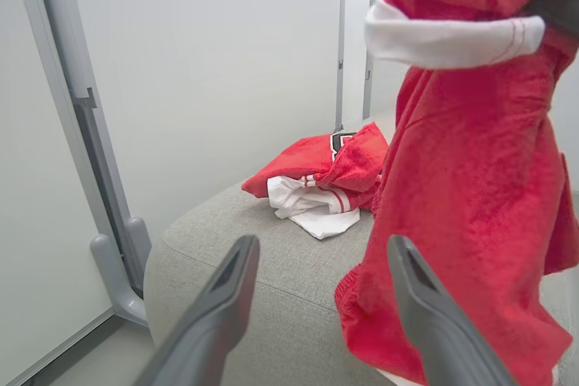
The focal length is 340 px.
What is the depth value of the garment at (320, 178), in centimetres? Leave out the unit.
41.2
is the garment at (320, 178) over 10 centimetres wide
Yes
